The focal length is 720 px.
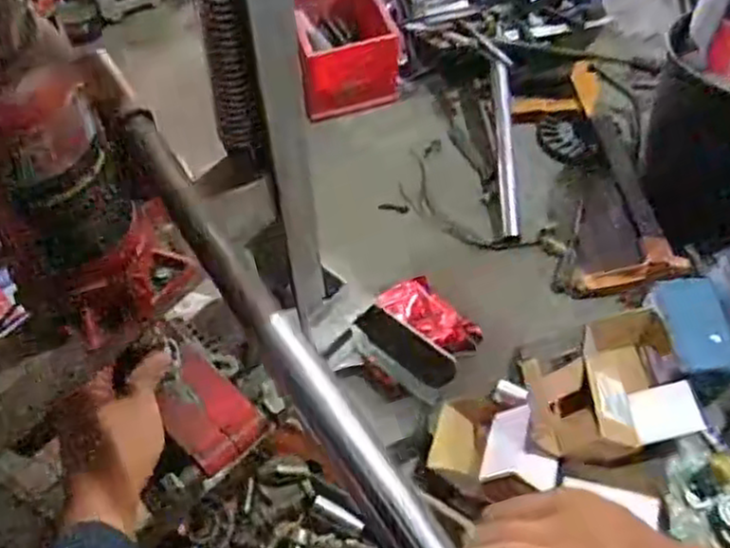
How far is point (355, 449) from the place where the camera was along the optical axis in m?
0.31

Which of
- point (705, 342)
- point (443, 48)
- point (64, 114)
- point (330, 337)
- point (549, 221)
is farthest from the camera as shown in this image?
point (443, 48)

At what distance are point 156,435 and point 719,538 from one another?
0.58m

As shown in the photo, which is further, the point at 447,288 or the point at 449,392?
the point at 447,288

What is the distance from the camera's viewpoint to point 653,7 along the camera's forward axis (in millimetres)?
1248

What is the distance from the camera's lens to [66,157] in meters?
0.32

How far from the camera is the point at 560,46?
42.24 inches

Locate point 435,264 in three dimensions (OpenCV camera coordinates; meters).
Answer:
(0.092, -0.011, 0.982)

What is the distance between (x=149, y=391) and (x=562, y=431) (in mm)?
424

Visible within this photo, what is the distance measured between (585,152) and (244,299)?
79.1 cm

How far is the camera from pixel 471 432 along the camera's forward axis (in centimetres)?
81.2

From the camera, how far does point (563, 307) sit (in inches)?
35.83

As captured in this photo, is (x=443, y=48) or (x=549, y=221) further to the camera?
(x=443, y=48)

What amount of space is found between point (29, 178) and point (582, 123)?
87.6 cm

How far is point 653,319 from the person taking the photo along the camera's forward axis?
2.696 feet

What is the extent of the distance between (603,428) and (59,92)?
23.40 inches

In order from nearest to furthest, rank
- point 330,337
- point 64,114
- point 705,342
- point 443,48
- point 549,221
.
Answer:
point 64,114, point 330,337, point 705,342, point 549,221, point 443,48

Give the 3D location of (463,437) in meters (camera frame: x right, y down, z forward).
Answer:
(0.108, 0.186, 0.812)

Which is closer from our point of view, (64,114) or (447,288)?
(64,114)

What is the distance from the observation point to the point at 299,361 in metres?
0.33

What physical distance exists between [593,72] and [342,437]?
0.90 m

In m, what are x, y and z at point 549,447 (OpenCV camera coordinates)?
(0.182, 0.174, 0.727)

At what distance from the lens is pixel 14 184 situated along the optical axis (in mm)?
319
